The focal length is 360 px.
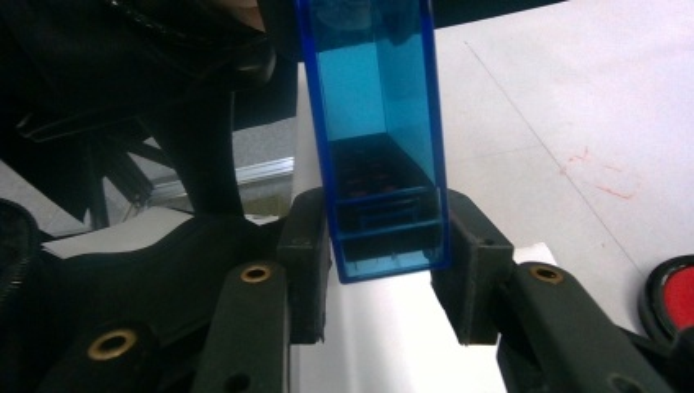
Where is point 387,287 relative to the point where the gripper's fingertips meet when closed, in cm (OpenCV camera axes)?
(1.5, 4.8, 9.8)

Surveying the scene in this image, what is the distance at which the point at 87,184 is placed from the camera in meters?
1.103

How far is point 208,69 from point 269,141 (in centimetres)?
119.5

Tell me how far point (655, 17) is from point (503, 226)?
0.323 m

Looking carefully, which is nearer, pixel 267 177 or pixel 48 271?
pixel 48 271

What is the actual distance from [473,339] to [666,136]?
0.900ft

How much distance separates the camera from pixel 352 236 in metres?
0.079

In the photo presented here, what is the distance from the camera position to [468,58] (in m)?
0.374

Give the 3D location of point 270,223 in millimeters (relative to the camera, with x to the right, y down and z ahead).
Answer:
(-73, 27, 343)

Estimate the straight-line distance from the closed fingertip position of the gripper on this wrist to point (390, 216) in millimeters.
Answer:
33

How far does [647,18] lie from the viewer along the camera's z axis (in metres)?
0.359

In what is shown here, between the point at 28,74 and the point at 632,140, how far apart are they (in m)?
0.457

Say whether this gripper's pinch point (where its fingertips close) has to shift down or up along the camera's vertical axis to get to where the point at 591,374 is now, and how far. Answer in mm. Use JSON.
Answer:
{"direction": "down", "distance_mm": 16}

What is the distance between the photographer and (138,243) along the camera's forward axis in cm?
29.8

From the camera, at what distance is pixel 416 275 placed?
0.212 metres

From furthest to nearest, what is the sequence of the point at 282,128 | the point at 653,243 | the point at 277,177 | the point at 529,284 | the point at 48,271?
the point at 282,128, the point at 277,177, the point at 48,271, the point at 653,243, the point at 529,284

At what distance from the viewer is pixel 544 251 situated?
20.7 centimetres

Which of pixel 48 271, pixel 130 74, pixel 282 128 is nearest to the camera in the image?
pixel 48 271

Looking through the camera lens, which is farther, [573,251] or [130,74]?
[130,74]

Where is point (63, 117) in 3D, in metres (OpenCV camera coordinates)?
(-0.249, -0.069, 0.311)

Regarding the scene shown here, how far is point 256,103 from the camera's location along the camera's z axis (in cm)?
131.2

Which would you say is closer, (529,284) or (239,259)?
(529,284)

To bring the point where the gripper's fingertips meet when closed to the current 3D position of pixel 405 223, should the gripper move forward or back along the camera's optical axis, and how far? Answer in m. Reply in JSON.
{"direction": "back", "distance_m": 0.034}

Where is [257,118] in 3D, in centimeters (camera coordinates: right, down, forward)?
(-33.8, -29.4, 135.7)

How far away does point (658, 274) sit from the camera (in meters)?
0.174

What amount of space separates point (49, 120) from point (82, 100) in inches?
1.79

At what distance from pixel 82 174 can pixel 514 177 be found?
1256mm
